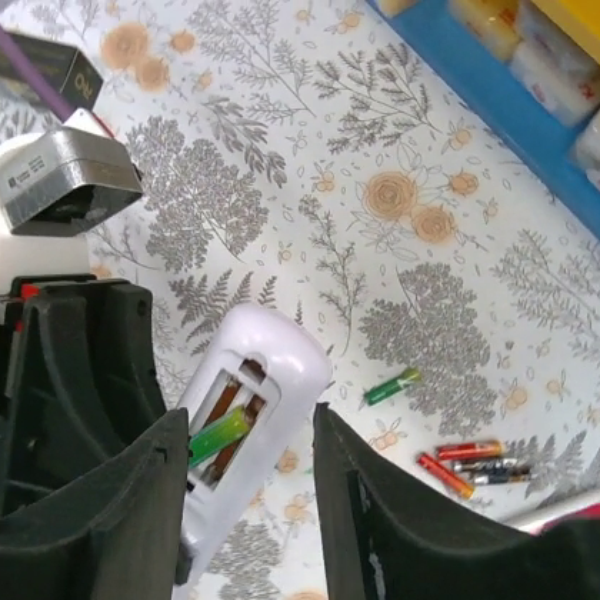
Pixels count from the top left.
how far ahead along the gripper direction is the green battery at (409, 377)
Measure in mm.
167 millimetres

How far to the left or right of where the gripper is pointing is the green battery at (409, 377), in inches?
4.4 inches right

